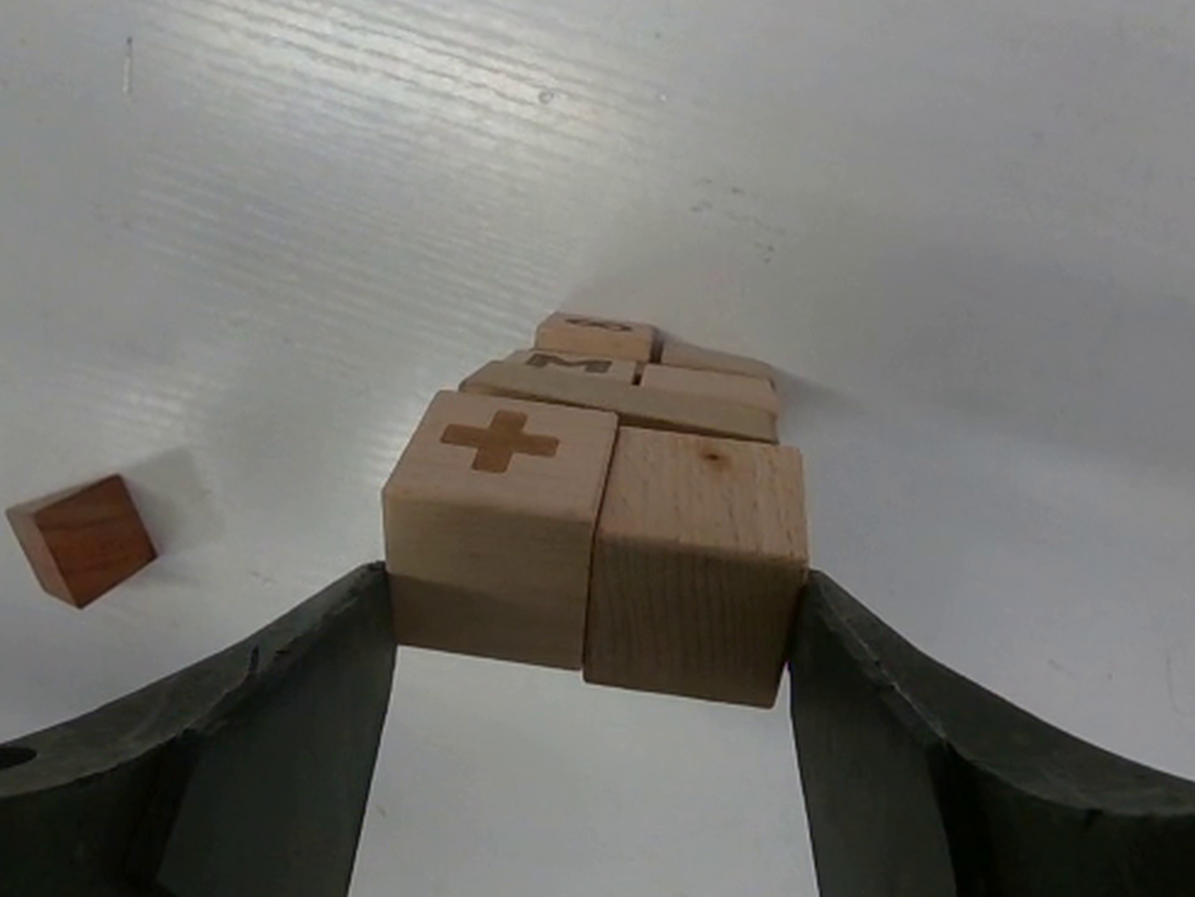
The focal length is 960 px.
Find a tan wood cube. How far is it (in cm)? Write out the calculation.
Location: (564, 332)
Endpoints: (536, 329), (655, 344)
Size in pixels = √((655 − 536)² + (344 − 329)²) = 120 px
Real size ≈ 3.1 cm
Distance from the camera = focal length × real size ÷ size in pixels = 960 × 3.1 ÷ 120 = 24.8 cm
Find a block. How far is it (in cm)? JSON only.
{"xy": [493, 491], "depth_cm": 13.3}
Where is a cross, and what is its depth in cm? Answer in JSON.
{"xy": [493, 442], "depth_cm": 14.3}
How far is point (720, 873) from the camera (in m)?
0.320
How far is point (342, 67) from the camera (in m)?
0.257
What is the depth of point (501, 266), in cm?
26.9
